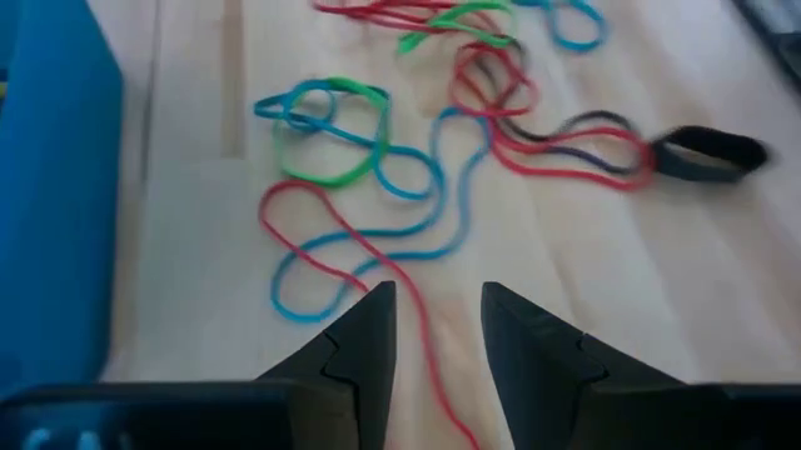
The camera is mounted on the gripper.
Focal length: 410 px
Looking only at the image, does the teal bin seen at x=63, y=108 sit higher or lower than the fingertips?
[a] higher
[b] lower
[a]
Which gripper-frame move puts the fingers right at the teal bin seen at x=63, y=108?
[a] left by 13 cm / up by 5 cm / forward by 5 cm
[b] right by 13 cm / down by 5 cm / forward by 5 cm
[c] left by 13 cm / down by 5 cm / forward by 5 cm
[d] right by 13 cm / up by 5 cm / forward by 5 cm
[a]
